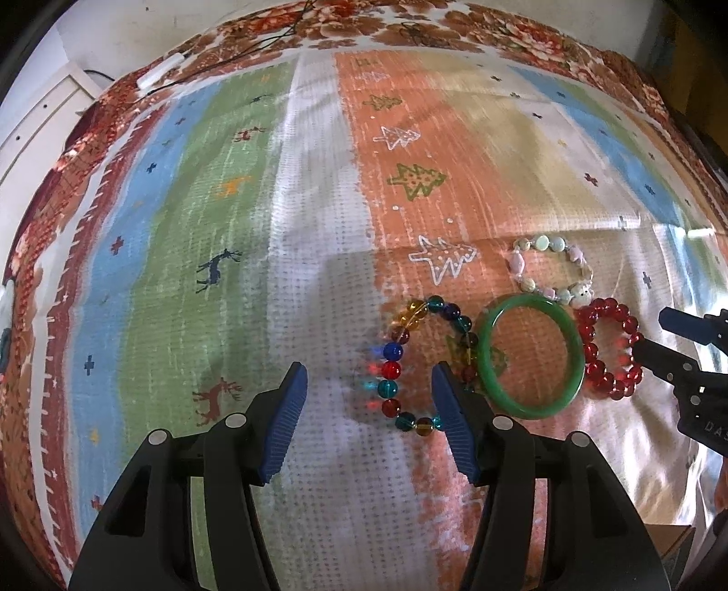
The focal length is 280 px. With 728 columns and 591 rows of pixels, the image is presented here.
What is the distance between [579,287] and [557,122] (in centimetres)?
25.3

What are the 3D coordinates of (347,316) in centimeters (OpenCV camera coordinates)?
(-1.1, 0.8, 14.6)

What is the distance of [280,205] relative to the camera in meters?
0.180

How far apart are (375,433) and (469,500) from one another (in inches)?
2.44

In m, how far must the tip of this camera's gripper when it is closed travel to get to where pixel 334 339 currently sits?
0.025

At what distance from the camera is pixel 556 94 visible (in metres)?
0.286

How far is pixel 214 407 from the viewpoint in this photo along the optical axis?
0.125 m

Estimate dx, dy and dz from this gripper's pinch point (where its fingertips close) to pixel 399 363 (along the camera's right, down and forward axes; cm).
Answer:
(1.5, -0.3, 0.6)

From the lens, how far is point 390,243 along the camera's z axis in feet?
0.544

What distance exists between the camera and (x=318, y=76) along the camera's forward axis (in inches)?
10.76

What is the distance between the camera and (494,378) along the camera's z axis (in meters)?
0.128

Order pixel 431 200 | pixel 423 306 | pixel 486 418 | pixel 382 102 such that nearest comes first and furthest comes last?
pixel 486 418
pixel 423 306
pixel 431 200
pixel 382 102

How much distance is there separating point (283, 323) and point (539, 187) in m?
0.217

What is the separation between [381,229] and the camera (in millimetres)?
170

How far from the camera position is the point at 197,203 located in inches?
7.33

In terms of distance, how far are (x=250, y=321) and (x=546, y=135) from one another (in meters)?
0.332

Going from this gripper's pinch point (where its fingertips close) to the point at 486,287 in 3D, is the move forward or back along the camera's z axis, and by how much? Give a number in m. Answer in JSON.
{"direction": "forward", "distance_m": 0.022}

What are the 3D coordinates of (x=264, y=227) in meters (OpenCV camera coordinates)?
(-0.069, -0.048, 0.171)

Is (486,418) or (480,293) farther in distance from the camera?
(480,293)

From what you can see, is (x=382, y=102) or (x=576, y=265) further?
(x=382, y=102)

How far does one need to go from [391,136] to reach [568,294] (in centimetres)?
18.9

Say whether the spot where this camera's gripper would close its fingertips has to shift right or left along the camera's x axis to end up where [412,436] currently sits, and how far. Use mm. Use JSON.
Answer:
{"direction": "right", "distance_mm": 21}

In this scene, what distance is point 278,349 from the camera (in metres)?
0.139

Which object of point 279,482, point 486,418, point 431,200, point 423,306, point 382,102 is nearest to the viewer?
point 486,418

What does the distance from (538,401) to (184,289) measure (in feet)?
0.736

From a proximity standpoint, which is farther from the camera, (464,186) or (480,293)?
(464,186)

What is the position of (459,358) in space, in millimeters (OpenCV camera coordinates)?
(47, 30, 138)
